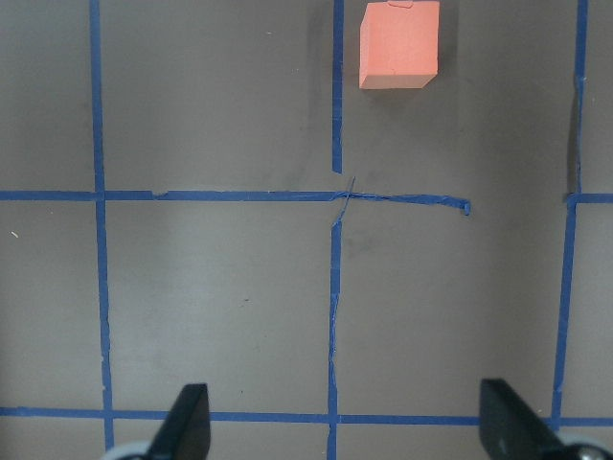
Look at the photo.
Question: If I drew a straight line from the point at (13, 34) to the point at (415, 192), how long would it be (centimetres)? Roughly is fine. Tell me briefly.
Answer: The point at (13, 34) and the point at (415, 192) are 43 cm apart.

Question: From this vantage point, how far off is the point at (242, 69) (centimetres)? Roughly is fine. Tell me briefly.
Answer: Seen from the camera, the point at (242, 69) lies at a depth of 44 cm.

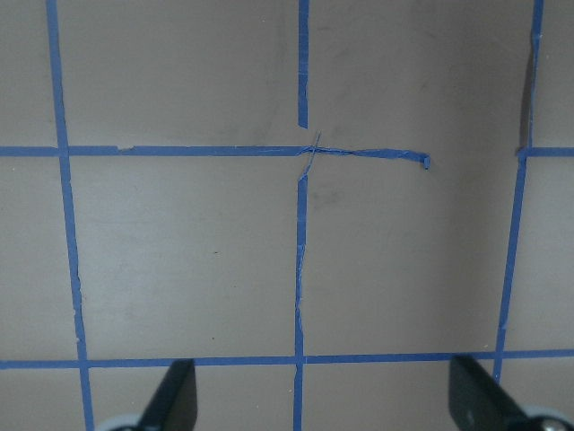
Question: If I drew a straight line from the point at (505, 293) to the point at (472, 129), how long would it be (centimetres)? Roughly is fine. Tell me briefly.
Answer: The point at (505, 293) and the point at (472, 129) are 19 cm apart.

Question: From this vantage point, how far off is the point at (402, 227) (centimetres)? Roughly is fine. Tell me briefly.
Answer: Seen from the camera, the point at (402, 227) lies at a depth of 46 cm.

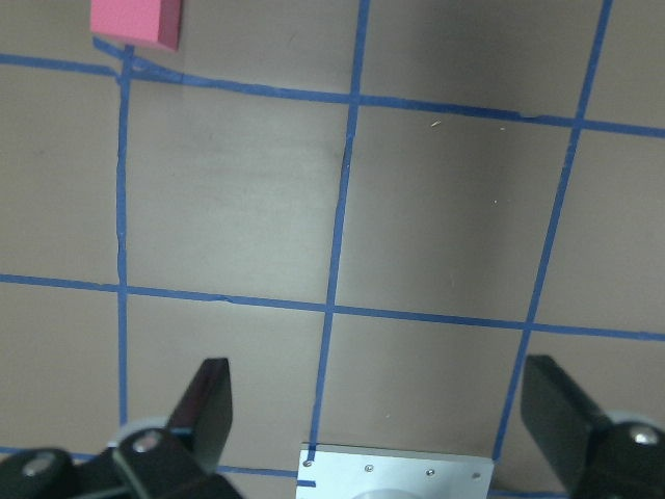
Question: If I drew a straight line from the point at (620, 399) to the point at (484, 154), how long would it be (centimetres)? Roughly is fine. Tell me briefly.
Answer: The point at (620, 399) and the point at (484, 154) are 36 cm apart.

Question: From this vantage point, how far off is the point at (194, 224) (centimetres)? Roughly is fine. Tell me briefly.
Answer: Seen from the camera, the point at (194, 224) lies at a depth of 53 cm.

